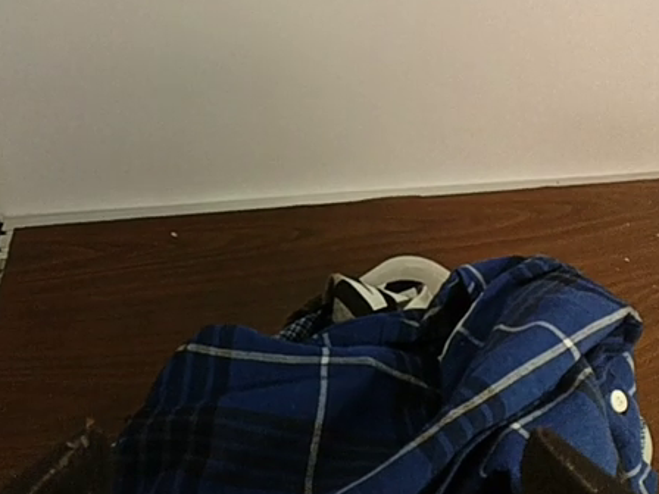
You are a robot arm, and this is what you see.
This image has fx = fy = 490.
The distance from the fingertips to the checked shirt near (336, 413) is twelve centimetres.
